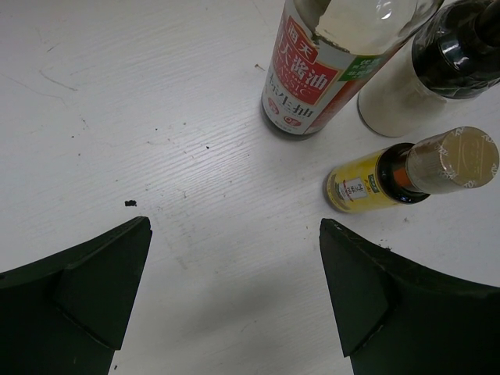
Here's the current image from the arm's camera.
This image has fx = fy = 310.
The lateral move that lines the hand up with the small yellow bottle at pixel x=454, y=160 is 3.8 inches right.
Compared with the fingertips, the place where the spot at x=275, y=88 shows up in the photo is higher.
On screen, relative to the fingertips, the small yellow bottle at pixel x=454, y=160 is higher.
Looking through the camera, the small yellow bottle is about 5.2 inches away.
